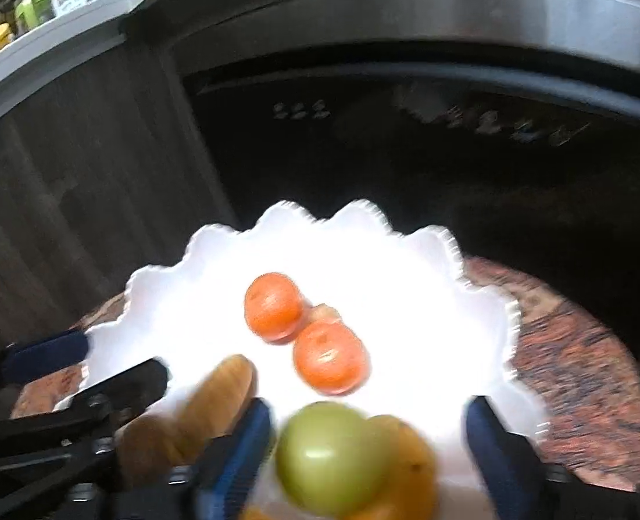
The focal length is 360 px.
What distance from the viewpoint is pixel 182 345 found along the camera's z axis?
25.4 cm

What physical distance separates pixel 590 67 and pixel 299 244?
0.807ft

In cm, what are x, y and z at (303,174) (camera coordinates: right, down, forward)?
(-2.1, -10.0, 41.3)

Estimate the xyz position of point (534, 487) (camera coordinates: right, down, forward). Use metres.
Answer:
(0.049, 0.053, 0.060)

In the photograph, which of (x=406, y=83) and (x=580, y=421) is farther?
(x=406, y=83)

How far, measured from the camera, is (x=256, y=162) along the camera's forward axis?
17.75 inches

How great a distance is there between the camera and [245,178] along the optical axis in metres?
0.486

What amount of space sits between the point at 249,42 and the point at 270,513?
405mm

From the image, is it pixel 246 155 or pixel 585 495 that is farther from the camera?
pixel 246 155

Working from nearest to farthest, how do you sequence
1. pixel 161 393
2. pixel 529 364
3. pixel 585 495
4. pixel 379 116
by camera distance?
pixel 585 495 < pixel 161 393 < pixel 529 364 < pixel 379 116

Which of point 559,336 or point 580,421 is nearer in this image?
point 580,421

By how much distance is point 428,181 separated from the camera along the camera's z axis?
313 millimetres

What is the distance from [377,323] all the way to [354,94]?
0.669 feet

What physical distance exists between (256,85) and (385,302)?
0.280m

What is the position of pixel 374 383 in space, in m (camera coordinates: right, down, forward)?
(0.032, 0.075, 0.209)

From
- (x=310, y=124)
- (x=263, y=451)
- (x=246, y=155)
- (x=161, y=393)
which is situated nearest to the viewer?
(x=263, y=451)

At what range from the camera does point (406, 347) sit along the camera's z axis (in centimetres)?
21.0

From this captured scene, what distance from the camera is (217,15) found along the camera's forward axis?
0.320 m

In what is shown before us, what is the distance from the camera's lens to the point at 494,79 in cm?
21.3

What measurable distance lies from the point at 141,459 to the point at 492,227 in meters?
0.324

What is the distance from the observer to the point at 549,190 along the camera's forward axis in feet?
0.777

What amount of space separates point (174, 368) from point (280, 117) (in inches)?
10.78

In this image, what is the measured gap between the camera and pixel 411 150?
0.302 m
